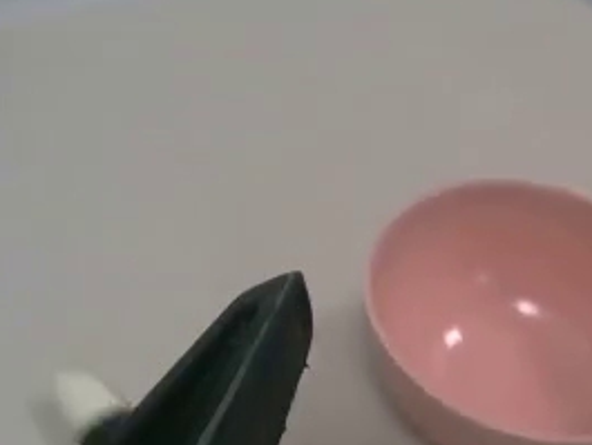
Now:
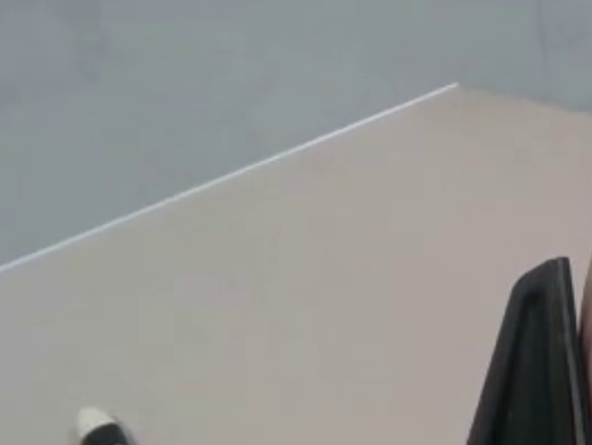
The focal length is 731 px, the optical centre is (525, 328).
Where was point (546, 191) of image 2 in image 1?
[579, 100]
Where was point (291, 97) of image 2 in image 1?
out of view
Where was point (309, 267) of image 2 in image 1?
[315, 162]
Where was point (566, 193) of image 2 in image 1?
out of view
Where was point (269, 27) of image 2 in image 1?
out of view
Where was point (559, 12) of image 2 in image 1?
out of view
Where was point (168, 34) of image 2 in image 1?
out of view
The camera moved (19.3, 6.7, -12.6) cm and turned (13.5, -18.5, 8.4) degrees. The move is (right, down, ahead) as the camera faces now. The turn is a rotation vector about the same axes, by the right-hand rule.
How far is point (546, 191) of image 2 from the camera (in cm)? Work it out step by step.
Match in image 1: (579, 100)
Lens distortion: small
Corrected for the turn = (579, 100) rotated by (-13.5, 18.5, -8.4) degrees = (799, 247)
Shift in x = 799 − 546 = 253 px
Pixels from centre = 799 − 525 = 274 px
Depth = (focal length × move right − pixels from centre × move ahead) ÷ shift = (731 × 19.3 − 274 × (-12.6)) ÷ 253 = (14108.3 − (-3452.4)) ÷ 253 = 17560.7 ÷ 253 = 69.4 cm
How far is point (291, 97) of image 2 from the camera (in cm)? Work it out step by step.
Match in image 1: out of view, so can't triangulate
Depth ≈ 79.3 cm
